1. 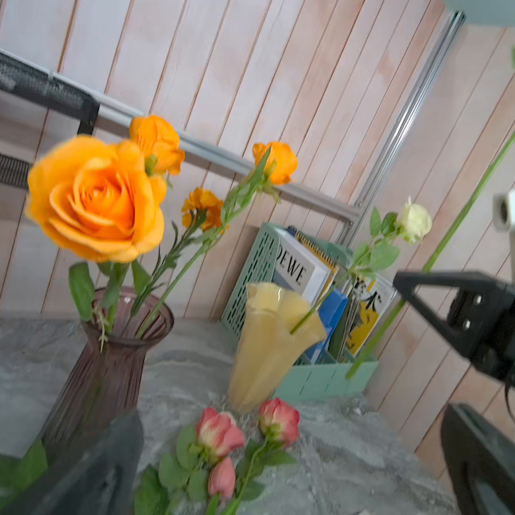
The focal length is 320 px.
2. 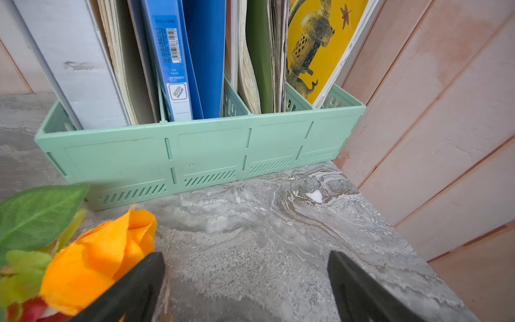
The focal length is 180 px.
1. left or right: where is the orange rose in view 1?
left
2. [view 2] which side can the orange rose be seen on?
left
